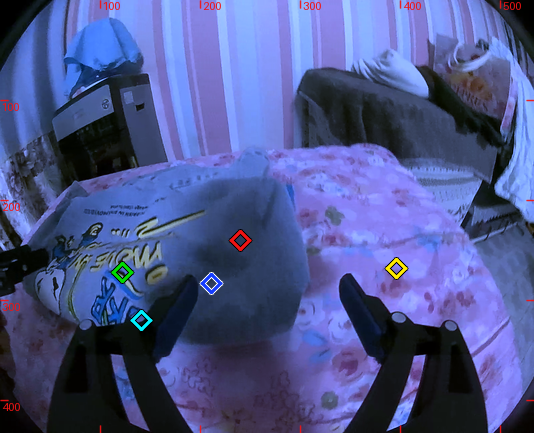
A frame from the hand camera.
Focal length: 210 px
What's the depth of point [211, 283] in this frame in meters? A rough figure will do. 0.15
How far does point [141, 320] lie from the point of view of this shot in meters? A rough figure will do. 0.06
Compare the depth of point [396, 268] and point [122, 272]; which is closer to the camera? point [122, 272]
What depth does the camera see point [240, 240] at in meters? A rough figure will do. 0.17
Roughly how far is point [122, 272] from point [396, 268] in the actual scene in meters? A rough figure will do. 0.27
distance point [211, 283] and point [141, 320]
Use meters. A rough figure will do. 0.08
